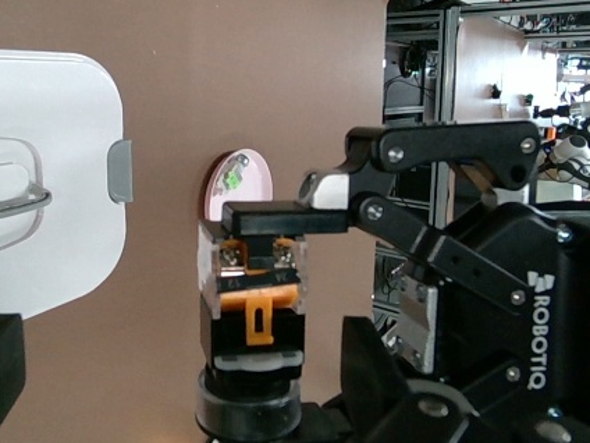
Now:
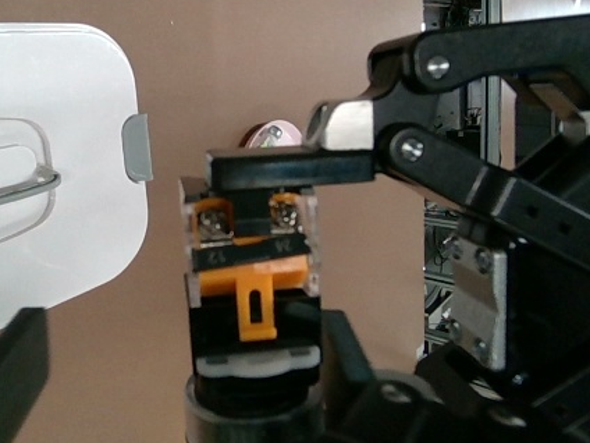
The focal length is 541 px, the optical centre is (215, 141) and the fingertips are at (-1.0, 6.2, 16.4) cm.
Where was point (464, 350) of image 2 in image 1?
[404, 359]
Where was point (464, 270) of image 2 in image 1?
[407, 299]
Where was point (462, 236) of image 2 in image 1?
[407, 274]
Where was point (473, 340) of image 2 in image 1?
[412, 352]
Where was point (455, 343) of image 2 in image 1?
[399, 354]
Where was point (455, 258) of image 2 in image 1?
[401, 290]
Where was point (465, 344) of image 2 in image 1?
[406, 355]
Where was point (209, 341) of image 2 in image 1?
[224, 344]
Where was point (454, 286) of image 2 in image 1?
[399, 313]
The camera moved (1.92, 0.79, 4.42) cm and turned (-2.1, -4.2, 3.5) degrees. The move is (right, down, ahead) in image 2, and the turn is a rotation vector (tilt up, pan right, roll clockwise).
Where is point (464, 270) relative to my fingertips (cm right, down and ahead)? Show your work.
Match in image 1: (407, 299)
Lens distortion: small
With the camera's turn undone = (407, 299) rotated by (2.1, 4.2, -3.5) degrees = (460, 269)
Parallax in x = 460 − 464 = -4 px, too small to triangulate
Depth by eye ≈ 15.0 cm
Right of the camera = (x − centre x) × depth ÷ focal length = (464 − 215) × 15.0 ÷ 541 = 6.9 cm
Down from the camera = (y − centre y) × depth ÷ focal length = (270 − 141) × 15.0 ÷ 541 = 3.6 cm
From the fingertips = (right, down, depth) − fingertips = (6.9, 3.6, 15.0) − (-1.0, 6.2, 16.4) = (7.9, -2.6, -1.4) cm
Between the fingers? no
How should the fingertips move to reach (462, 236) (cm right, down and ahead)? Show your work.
Match in image 1: (407, 274)
Lens distortion: small
With the camera's turn undone = (407, 274) rotated by (2.1, 4.2, -3.5) degrees = (459, 243)
Parallax in y = 243 − 236 = 7 px, too small to triangulate
Depth by eye ≈ 14.6 cm
Right of the camera = (x − centre x) × depth ÷ focal length = (462 − 215) × 14.6 ÷ 541 = 6.7 cm
Down from the camera = (y − centre y) × depth ÷ focal length = (236 − 141) × 14.6 ÷ 541 = 2.6 cm
From the fingertips = (right, down, depth) − fingertips = (6.7, 2.6, 14.6) − (-1.0, 6.2, 16.4) = (7.7, -3.6, -1.8) cm
Between the fingers? no
